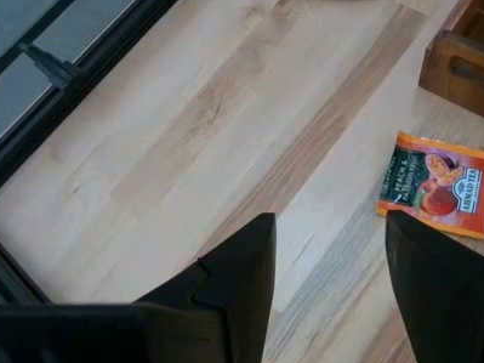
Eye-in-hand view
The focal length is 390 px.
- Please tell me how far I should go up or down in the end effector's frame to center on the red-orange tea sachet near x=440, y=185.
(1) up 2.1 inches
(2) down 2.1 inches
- 2
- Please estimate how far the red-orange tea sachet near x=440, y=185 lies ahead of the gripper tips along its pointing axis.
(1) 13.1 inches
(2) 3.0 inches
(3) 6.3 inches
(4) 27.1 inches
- 3
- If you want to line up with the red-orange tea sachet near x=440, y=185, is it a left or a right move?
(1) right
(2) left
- 1
